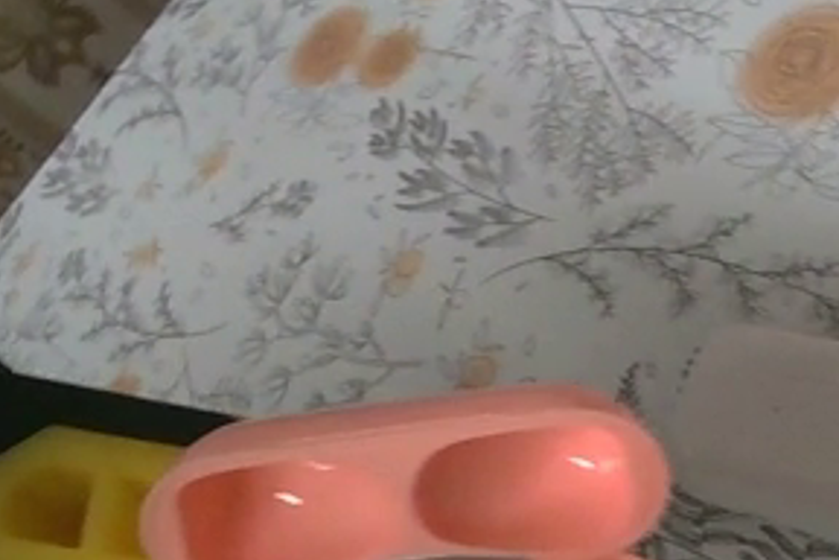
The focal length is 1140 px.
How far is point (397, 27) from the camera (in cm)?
44.1
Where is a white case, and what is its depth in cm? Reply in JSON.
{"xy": [802, 436], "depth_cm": 25.0}
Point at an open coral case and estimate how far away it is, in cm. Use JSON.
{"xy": [423, 523], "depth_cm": 13.0}
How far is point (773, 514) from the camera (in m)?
0.259
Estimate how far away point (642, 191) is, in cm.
33.5
